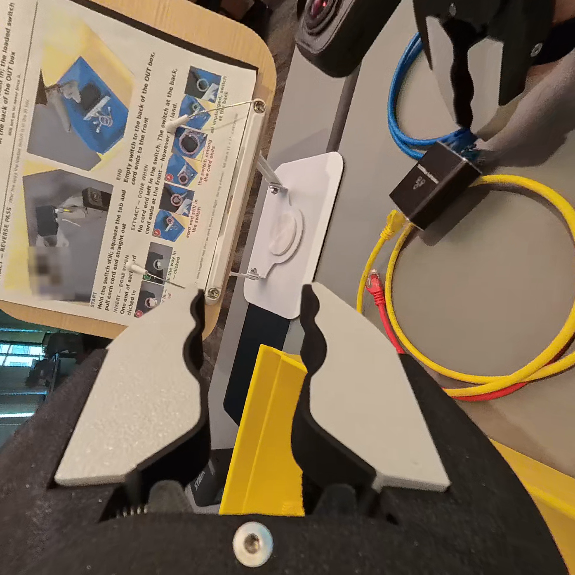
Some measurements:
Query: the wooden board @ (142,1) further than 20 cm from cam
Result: Yes
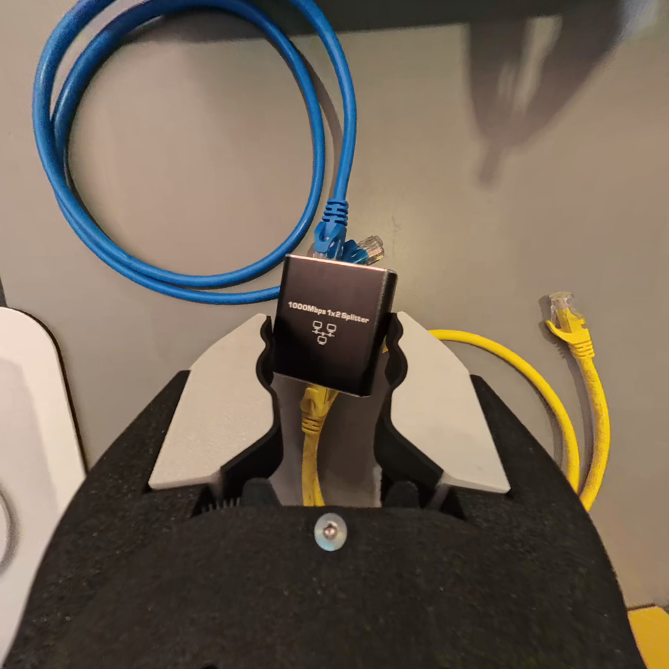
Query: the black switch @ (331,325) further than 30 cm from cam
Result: No
